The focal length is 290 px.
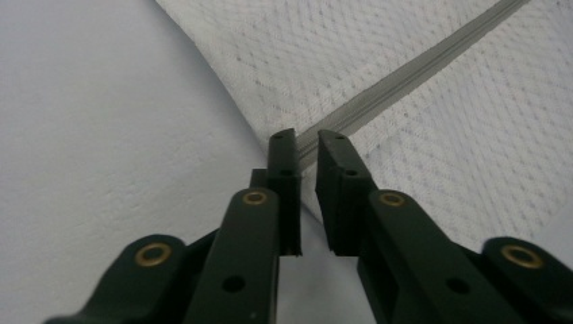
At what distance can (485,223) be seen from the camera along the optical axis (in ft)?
0.40

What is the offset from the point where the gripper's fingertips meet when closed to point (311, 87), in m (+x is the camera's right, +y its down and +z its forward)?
(0.007, -0.030, 0.026)

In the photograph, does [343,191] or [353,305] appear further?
[353,305]

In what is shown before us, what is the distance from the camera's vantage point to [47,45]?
0.14 meters

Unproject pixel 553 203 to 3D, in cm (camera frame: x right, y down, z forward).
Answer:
(12.6, 1.9, 13.8)

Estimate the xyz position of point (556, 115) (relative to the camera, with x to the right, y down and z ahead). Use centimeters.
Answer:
(14.1, -2.5, 15.3)

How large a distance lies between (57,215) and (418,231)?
0.417 ft

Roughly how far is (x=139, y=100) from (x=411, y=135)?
0.12 meters

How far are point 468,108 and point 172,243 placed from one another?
0.489 ft

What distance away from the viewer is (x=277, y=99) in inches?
5.03

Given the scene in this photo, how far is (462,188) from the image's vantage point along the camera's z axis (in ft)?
0.41

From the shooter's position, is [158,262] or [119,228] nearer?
[158,262]

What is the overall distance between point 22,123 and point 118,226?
0.06 metres

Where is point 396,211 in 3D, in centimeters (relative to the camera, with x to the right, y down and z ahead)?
(2.6, 1.2, 7.0)

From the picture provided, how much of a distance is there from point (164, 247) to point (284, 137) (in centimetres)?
5.5

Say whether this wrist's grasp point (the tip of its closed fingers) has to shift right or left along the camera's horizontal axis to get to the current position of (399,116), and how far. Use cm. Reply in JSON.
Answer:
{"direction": "right", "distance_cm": 4.6}

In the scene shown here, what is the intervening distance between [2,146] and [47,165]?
0.02 m

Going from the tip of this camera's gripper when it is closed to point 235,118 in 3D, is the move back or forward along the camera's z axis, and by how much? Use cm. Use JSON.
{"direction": "forward", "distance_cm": 2.3}

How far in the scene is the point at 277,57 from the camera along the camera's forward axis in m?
0.14

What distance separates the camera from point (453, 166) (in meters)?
0.13

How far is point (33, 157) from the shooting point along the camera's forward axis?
4.66 inches

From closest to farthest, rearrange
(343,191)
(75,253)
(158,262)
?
(158,262) < (343,191) < (75,253)

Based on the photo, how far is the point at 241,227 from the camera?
64 mm

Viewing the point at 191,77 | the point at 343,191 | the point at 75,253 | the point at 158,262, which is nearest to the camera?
the point at 158,262

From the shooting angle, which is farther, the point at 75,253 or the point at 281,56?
the point at 281,56

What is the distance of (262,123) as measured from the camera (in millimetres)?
122

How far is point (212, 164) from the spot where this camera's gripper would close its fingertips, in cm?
4.0
